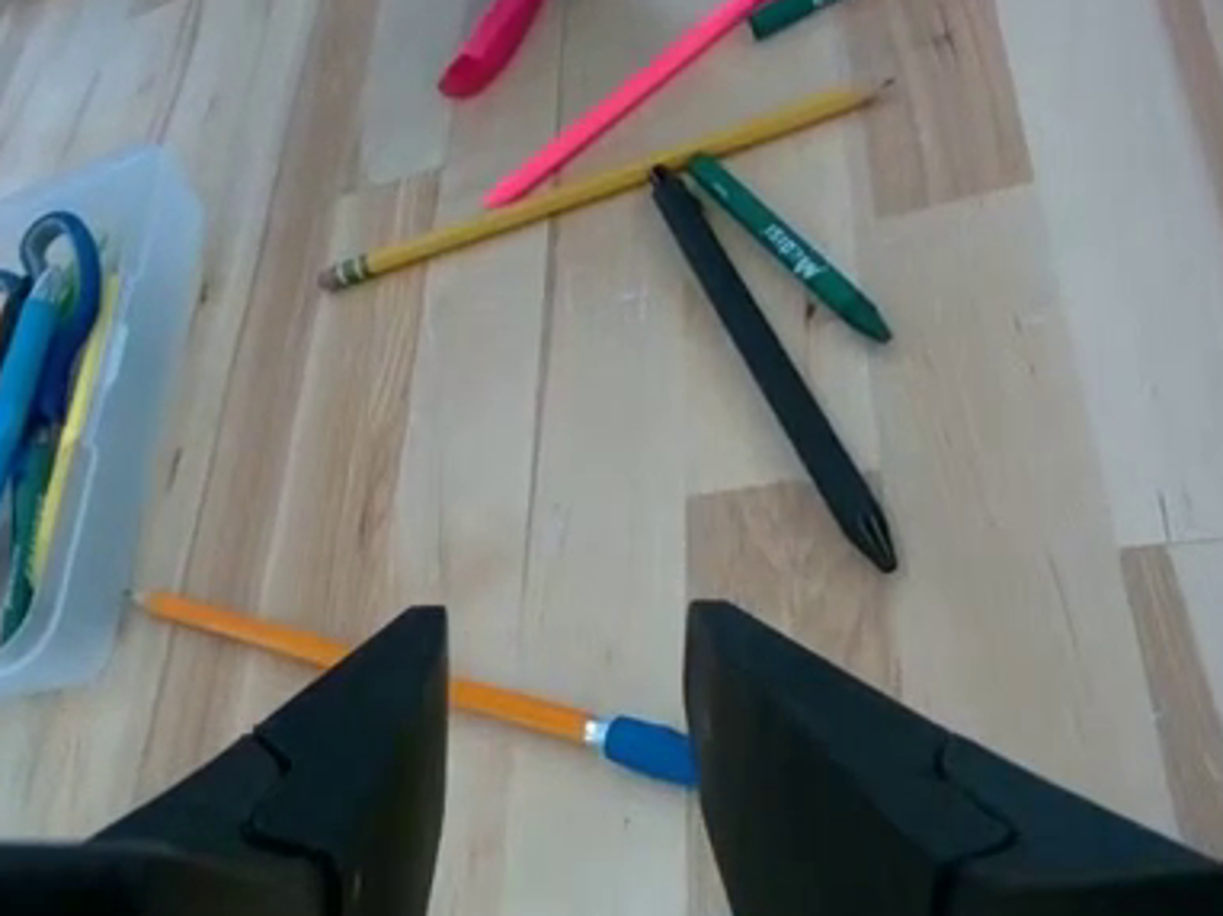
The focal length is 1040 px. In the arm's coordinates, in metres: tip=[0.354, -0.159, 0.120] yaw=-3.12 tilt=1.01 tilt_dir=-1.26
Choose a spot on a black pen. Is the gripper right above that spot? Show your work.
Black pen: pixel (779, 373)
Where the gripper would land: (800, 901)
Offset right in the image ~ 0.018 m (as if seen from straight overhead; perspective puts the point's pixel left of the landing spot)
Offset up in the image ~ 0.120 m
Image right, in the arm's axes = (cos(yaw), sin(yaw)) = (cos(-3.12), sin(-3.12)) = (-1.000, -0.022)
Image up, in the arm's axes = (-sin(yaw), cos(yaw)) = (0.022, -1.000)
Move = offset right * image right + offset up * image up = 0.018 * (-1.000, -0.022) + 0.120 * (0.022, -1.000) = (-0.015, -0.120) m
Target = tip + move = (0.354, -0.159) + (-0.015, -0.120) = (0.339, -0.279) m
Length of the move = sqrt((-0.015)**2 + (-0.120)**2) = 0.121 m
Lined up (within 0.02 m)? 0.121 >= 0.02, so no
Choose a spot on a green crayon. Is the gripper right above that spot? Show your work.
Green crayon: pixel (782, 245)
Where the gripper would land: (800, 901)
Offset right in the image ~ 0.026 m
Offset up in the image ~ 0.159 m
Image right, in the arm's axes = (cos(yaw), sin(yaw)) = (cos(-3.12), sin(-3.12)) = (-1.000, -0.022)
Image up, in the arm's axes = (-sin(yaw), cos(yaw)) = (0.022, -1.000)
Move = offset right * image right + offset up * image up = 0.026 * (-1.000, -0.022) + 0.159 * (0.022, -1.000) = (-0.023, -0.160) m
Target = tip + move = (0.354, -0.159) + (-0.023, -0.160) = (0.331, -0.319) m
Length of the move = sqrt((-0.023)**2 + (-0.160)**2) = 0.162 m
Lined up (within 0.02 m)? 0.162 >= 0.02, so no
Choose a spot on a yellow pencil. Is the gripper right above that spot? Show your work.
Yellow pencil: pixel (597, 184)
Where the gripper would land: (800, 901)
Offset right in the image ~ -0.023 m
Offset up in the image ~ 0.210 m
Image right, in the arm's axes = (cos(yaw), sin(yaw)) = (cos(-3.12), sin(-3.12)) = (-1.000, -0.022)
Image up, in the arm's axes = (-sin(yaw), cos(yaw)) = (0.022, -1.000)
Move = offset right * image right + offset up * image up = -0.023 * (-1.000, -0.022) + 0.210 * (0.022, -1.000) = (0.028, -0.209) m
Target = tip + move = (0.354, -0.159) + (0.028, -0.209) = (0.382, -0.368) m
Length of the move = sqrt(0.028**2 + (-0.209)**2) = 0.211 m
Lined up (within 0.02 m)? 0.211 >= 0.02, so no
